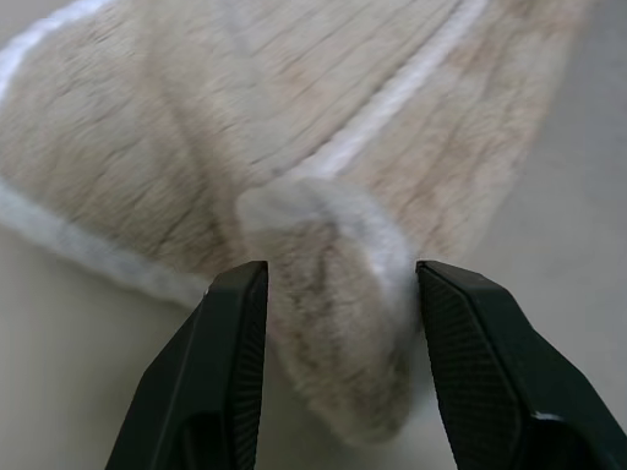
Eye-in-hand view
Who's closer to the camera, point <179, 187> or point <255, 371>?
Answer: point <255, 371>
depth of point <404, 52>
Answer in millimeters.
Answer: 173
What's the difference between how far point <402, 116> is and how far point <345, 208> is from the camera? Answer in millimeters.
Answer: 56
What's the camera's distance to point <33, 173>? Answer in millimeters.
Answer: 122
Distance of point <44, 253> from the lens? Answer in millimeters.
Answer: 117
